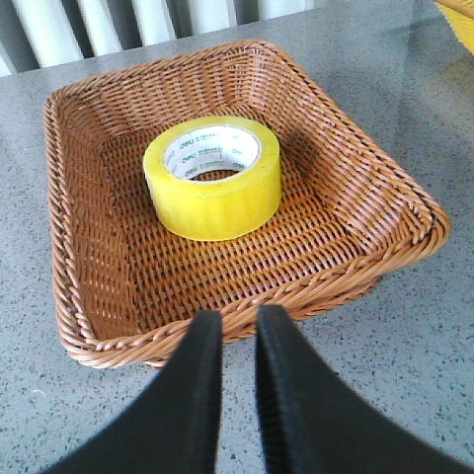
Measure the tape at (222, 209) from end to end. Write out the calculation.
Physical size ≈ 10.3 cm
Edge pixels: (147, 182), (279, 175)
Size in pixels = sqrt((279 - 147)^2 + (182 - 175)^2) = 132 px
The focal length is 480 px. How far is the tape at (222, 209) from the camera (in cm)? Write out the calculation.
Depth = focal length * physical size / size in pixels = 480 * 10.3 / 132 = 37.5 cm
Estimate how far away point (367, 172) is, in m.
0.367
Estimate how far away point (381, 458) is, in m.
0.061
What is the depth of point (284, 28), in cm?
70.8
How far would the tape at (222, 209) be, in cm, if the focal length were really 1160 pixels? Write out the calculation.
Depth = focal length * physical size / size in pixels = 1160 * 10.3 / 132 = 90.5 cm
